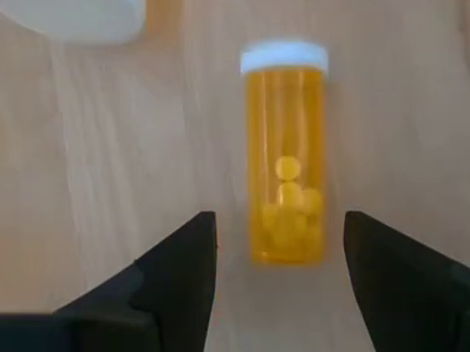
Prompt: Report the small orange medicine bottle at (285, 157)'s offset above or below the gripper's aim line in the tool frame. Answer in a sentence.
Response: On the wrist cam picture, the small orange medicine bottle at (285, 157) is away from where the fingers aim, vertically, by 1.8 centimeters up.

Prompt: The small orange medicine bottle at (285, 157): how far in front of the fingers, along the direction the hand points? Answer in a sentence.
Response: Only counting the approach direction, the small orange medicine bottle at (285, 157) is forward of the fingertip plane by 0.9 centimeters.

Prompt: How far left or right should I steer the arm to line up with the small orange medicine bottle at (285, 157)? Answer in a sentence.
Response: The lateral move that lines the hand up with the small orange medicine bottle at (285, 157) is 0.1 centimeters right.

